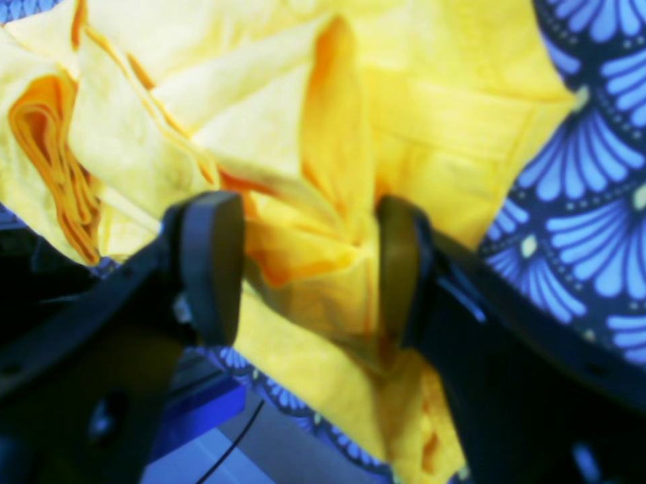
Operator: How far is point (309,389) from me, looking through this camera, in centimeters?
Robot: Close to 15 centimeters.
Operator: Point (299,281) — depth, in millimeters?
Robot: Around 116 millimeters.
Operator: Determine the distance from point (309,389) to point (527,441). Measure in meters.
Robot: Around 0.10 meters.
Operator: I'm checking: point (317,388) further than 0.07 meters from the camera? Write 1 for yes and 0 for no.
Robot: 1
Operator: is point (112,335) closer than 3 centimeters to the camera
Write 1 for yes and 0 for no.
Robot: 0
